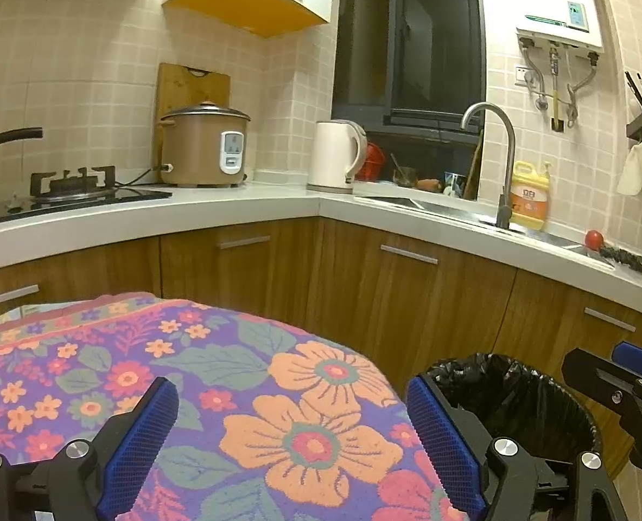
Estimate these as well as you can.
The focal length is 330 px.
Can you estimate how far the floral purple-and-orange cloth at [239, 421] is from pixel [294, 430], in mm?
Approx. 42 mm.
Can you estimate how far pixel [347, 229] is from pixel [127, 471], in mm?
Approx. 806 mm.
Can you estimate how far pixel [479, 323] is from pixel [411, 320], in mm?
Approx. 171 mm.
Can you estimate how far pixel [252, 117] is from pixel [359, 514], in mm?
Approx. 1449 mm.
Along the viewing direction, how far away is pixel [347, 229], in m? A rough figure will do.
Approx. 0.85 m.
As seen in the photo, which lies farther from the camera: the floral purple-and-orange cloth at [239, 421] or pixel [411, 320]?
Pixel [411, 320].
